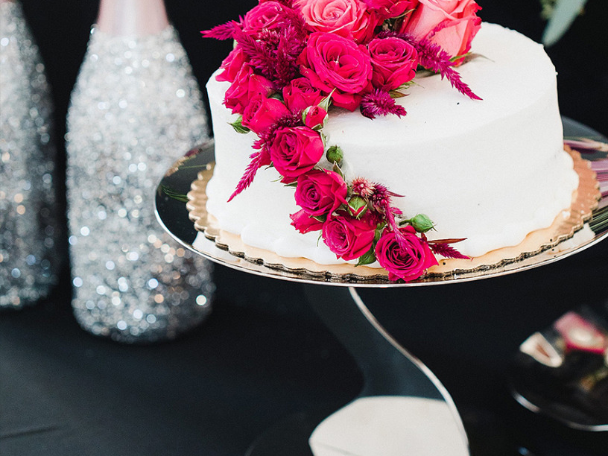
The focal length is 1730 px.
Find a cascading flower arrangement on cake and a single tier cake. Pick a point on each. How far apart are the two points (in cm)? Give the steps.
Cascading flower arrangement on cake: at (346, 70), depth ≈ 87.9 cm
Single tier cake: at (425, 157), depth ≈ 89.5 cm
Offset in the image plane ≈ 6.0 cm
Depth offset = 89.5 − 87.9 = 1.6 cm
Straight-line distance = √(offset in the image plane² + depth offset²) = √(6.0² + 1.6²) = 6.2 cm
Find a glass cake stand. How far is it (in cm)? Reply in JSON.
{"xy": [397, 401], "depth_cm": 106.6}
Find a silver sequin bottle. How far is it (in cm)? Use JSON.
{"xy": [133, 134], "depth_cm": 112.0}
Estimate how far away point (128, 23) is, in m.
1.116
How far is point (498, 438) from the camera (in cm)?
106.1
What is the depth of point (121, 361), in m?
1.159
